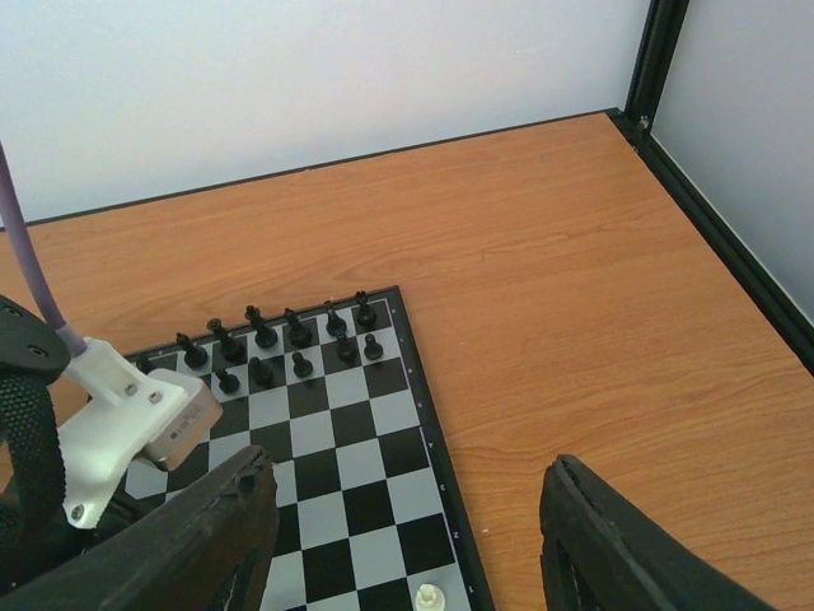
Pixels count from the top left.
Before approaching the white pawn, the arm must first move 0.9 centimetres right and 20.2 centimetres down.
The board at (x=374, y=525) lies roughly 25.8 centimetres from the fingertips.
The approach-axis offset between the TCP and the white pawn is 10.2 centimetres.
